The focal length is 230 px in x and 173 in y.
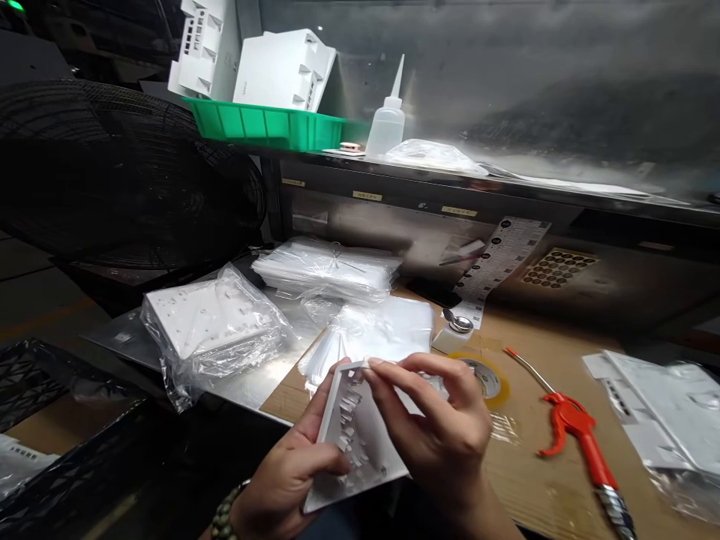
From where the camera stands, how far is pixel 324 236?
0.710 meters

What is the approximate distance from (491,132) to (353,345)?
1.934 ft

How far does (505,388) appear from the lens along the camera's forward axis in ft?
1.246

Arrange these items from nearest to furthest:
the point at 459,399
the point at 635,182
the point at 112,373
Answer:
the point at 459,399 → the point at 635,182 → the point at 112,373

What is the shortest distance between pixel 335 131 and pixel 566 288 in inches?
28.32

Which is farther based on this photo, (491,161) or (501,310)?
(501,310)

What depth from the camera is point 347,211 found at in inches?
35.86

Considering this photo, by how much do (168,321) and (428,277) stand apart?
59.2 centimetres

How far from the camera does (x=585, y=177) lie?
422 mm

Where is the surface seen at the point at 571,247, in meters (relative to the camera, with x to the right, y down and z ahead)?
(0.504, -0.071, 0.550)

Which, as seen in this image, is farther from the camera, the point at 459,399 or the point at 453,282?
the point at 453,282

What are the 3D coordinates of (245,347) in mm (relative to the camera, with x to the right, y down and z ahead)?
(-194, 174, 400)

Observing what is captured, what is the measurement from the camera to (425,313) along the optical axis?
1.882 feet

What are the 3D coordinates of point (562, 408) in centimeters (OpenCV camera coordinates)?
(33.8, 30.6, 38.0)

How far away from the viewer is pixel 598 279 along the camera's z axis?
550mm

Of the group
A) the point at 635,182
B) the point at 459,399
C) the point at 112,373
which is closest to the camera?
the point at 459,399

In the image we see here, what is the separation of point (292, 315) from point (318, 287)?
4.08 inches

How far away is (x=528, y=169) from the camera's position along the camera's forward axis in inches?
17.51

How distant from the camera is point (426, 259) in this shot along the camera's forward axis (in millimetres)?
661

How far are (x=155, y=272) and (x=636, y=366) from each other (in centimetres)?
154.7

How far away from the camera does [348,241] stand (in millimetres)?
706

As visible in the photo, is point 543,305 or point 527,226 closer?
point 527,226

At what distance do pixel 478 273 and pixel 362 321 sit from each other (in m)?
0.349
